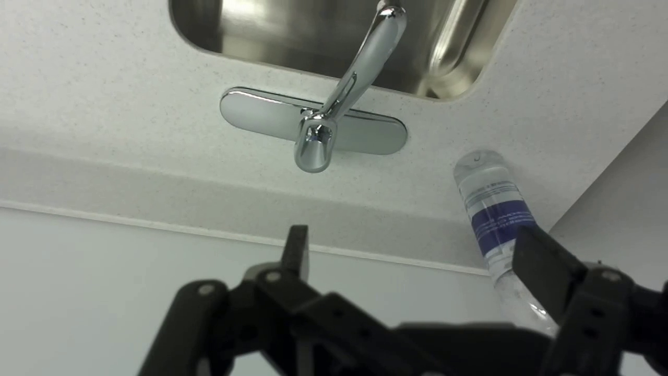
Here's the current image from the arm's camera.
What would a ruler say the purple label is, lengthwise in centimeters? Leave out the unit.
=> 7.1
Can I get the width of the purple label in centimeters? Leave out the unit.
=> 5.0
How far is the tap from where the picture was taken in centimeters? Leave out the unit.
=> 42.7
